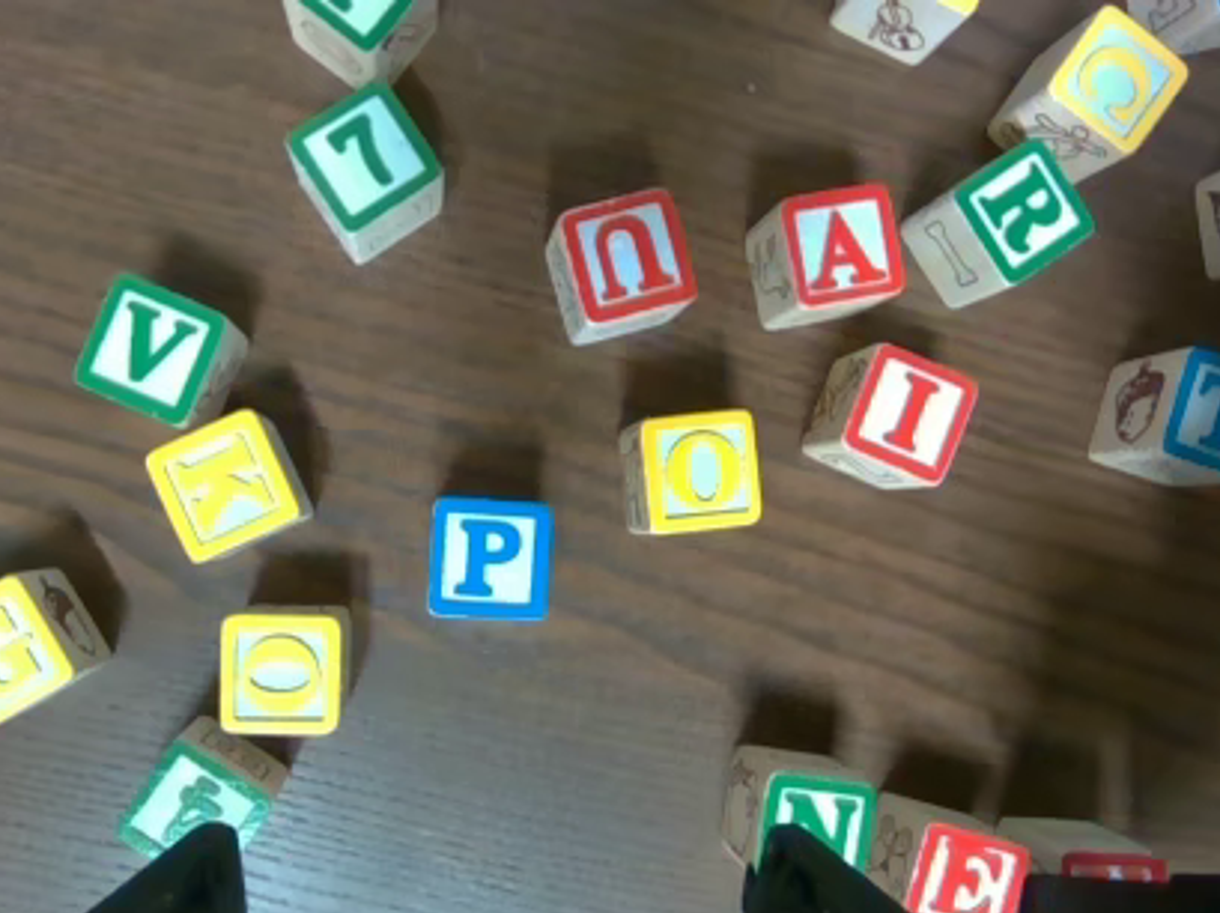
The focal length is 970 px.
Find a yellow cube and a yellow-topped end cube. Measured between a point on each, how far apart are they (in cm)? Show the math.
Yellow cube: at (10, 642), depth ≈ 23.9 cm
Yellow-topped end cube: at (281, 651), depth ≈ 24.3 cm
Difference across the image ≈ 6.7 cm
Depth difference = 24.3 − 23.9 = 0.4 cm
Distance = √(difference across the image² + depth difference²) = √(6.7² + 0.4²) = 6.7 cm
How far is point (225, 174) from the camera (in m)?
0.27
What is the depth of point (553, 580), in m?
0.28
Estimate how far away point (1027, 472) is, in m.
0.28
